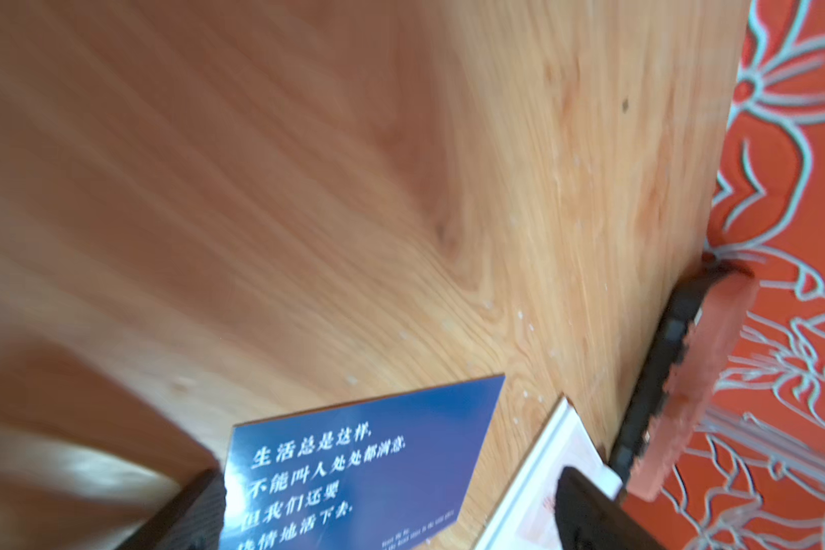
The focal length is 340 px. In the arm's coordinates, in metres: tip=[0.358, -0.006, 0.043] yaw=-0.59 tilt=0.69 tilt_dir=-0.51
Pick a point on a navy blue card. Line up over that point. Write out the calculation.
Navy blue card: at (349, 481)
Spot straight below the gripper: (335, 425)
Offset right in the image ≈ 0.004 m
Offset up in the image ≈ -0.028 m
Image right, in the arm's axes = (cos(yaw), sin(yaw)) = (cos(-0.59), sin(-0.59)) = (0.831, -0.556)
Image up, in the arm's axes = (-sin(yaw), cos(yaw)) = (0.556, 0.831)
Move = offset right × image right + offset up × image up = 0.004 × (0.831, -0.556) + (-0.028) × (0.556, 0.831) = (-0.012, -0.025) m
Goal = tip + move = (0.358, -0.006) + (-0.012, -0.025) = (0.346, -0.031) m
Distance to move = √((-0.012)² + (-0.025)²) = 0.028 m
Lined up to begin with (within 0.02 m)? 0.028 ≥ 0.02, so no
